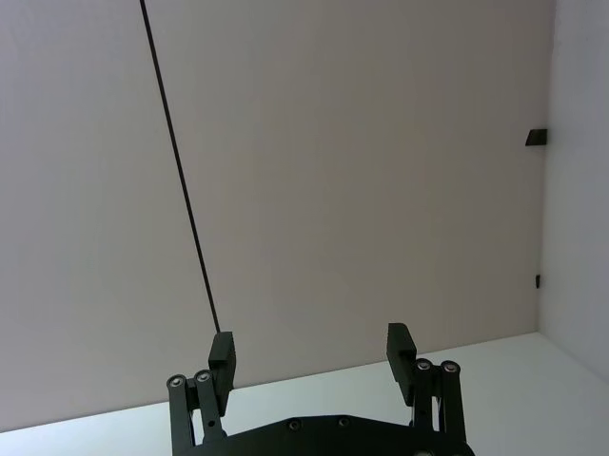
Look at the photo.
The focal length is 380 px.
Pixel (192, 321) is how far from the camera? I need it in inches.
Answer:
The camera is 17.7 inches from pixel (192, 321).
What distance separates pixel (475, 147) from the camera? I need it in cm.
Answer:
About 42.6 centimeters from the camera.
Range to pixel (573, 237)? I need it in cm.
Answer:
The depth is 42.3 centimeters.
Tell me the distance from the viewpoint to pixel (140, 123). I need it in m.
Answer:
Somewhere near 0.383 meters.
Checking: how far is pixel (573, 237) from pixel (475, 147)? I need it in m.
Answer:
Roughly 0.151 meters in a straight line.
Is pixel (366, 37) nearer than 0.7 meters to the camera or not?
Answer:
Yes.
